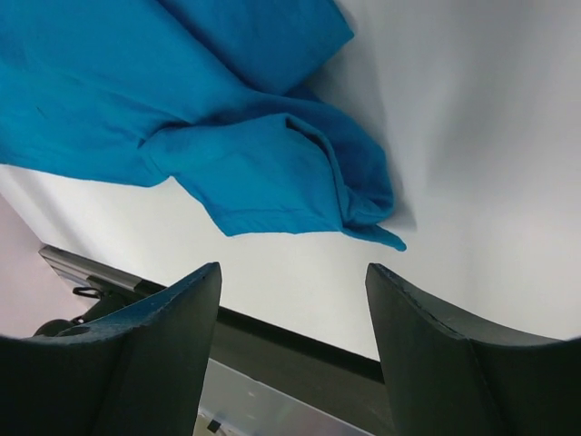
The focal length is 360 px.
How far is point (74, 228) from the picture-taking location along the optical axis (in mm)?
564

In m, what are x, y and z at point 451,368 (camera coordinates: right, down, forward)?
(0.032, 0.028, 0.068)

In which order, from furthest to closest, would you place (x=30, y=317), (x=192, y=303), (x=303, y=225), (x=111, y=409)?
(x=30, y=317)
(x=303, y=225)
(x=192, y=303)
(x=111, y=409)

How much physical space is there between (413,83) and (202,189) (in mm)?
196

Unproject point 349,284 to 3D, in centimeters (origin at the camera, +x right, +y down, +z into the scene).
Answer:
(4.9, 4.8, 29.2)

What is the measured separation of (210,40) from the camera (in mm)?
174

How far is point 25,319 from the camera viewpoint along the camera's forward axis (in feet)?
2.46

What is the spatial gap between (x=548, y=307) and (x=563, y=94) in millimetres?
132

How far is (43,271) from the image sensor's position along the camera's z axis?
765 millimetres

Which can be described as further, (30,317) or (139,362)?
(30,317)

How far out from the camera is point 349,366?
37.5cm

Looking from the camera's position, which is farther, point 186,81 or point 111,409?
point 186,81

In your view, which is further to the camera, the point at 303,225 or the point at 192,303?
the point at 303,225

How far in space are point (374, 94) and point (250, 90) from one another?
0.212 ft

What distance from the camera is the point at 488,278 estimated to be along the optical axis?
216 millimetres

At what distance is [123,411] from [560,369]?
76 millimetres

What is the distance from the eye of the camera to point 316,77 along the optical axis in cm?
18.9

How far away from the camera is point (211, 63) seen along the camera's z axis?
176mm

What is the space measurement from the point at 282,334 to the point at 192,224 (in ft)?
0.56

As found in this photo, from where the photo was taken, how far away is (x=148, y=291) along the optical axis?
563 millimetres

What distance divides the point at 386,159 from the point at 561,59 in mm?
88

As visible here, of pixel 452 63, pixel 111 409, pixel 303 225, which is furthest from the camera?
pixel 303 225

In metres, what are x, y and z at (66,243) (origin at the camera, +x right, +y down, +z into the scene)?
(-0.419, 0.029, 0.643)
